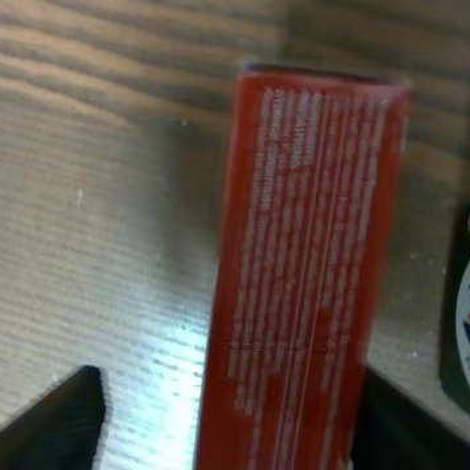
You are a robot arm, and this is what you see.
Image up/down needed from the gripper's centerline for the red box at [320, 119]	up
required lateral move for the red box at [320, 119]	right
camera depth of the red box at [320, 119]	6.6 cm
